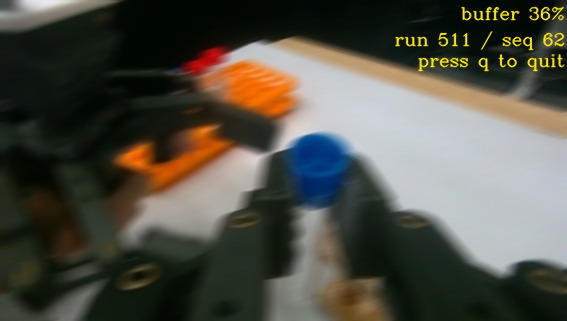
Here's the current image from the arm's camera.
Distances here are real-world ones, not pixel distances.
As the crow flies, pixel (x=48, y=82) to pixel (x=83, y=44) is 2.4 cm.
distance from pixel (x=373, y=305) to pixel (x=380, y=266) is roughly 15.8 cm
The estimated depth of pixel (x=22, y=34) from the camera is 11.1 cm.
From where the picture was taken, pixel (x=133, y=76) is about 17.5 cm away.
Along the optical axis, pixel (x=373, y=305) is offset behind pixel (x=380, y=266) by 13.2 cm.
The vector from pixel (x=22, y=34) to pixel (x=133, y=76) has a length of 6.4 cm.
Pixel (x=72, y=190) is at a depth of 11.3 cm.
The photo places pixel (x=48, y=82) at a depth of 11.8 cm.
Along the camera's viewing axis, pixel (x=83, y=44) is 13.0 cm out.
